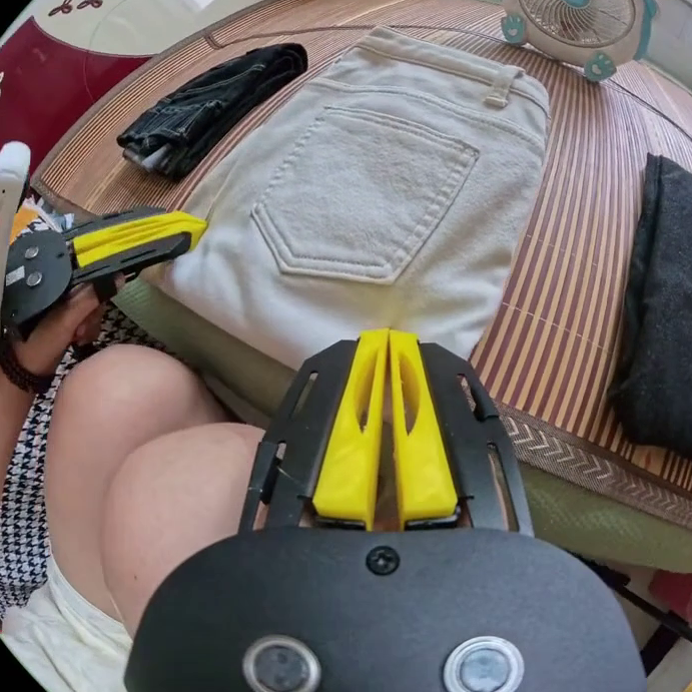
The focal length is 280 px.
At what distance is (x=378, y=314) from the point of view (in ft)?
0.58

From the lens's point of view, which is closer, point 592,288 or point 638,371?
point 638,371

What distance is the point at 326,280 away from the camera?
18.1 cm

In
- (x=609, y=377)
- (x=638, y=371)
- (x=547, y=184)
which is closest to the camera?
(x=638, y=371)

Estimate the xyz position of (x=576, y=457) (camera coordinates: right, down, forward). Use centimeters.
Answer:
(16.2, 8.2, 14.7)

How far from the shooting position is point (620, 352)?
0.14 m

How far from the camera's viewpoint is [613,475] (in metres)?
0.13

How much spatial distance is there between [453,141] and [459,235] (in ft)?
0.25

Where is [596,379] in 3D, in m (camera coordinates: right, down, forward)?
(0.182, 0.025, 0.151)

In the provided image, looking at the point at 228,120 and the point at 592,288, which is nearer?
the point at 592,288

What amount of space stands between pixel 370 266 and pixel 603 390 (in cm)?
19.3

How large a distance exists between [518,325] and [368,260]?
116 millimetres

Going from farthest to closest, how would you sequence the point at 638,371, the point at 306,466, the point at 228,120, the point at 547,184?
the point at 228,120, the point at 547,184, the point at 638,371, the point at 306,466

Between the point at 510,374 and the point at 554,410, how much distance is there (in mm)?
43

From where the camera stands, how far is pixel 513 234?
6.36 inches

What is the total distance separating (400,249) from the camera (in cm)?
16.8

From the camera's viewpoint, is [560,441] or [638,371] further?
[560,441]

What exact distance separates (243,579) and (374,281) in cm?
15.9

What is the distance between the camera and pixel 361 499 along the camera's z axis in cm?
6.2

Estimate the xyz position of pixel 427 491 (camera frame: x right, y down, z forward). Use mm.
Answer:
(19, 35, 61)

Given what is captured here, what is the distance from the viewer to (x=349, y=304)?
0.593 feet

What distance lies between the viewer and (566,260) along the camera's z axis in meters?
0.17

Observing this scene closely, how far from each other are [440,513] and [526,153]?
0.765 ft
